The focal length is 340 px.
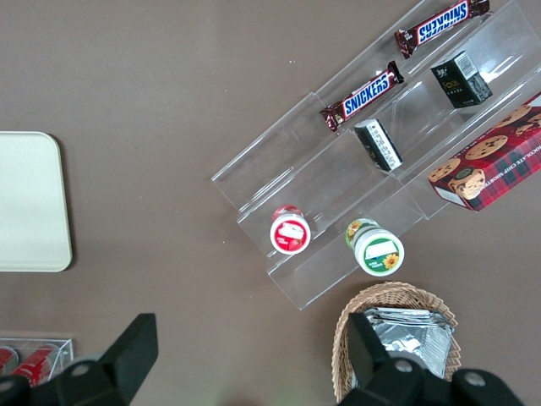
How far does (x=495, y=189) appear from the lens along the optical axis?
0.35 m

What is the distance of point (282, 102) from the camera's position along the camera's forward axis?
0.56m

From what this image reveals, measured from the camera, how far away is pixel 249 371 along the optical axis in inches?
25.94

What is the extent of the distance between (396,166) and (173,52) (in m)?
0.39

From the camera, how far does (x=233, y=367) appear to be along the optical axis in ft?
2.16

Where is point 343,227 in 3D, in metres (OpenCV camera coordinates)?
(0.112, 0.045, 0.552)

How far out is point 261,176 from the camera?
0.59 metres

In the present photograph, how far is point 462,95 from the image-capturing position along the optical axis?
16.95 inches

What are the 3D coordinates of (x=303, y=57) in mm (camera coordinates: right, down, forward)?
(45, -234, 548)

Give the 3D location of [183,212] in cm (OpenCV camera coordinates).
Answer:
(-16.5, 2.2, 59.7)

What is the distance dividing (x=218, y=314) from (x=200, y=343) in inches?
2.78

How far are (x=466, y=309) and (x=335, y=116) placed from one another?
17.78 inches

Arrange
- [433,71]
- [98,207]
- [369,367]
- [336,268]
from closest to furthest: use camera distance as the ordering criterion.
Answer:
[369,367] < [433,71] < [336,268] < [98,207]

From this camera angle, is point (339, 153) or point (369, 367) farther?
point (339, 153)

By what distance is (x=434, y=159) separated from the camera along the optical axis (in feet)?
1.47

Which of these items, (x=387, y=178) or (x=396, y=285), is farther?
(x=396, y=285)

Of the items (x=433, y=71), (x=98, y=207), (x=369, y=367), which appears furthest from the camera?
(x=98, y=207)

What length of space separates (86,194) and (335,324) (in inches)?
20.15

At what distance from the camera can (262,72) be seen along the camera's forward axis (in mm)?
551

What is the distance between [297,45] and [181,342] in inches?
22.63

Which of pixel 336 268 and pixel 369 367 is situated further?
pixel 336 268

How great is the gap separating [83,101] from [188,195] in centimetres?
22.9

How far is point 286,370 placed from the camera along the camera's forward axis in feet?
2.15
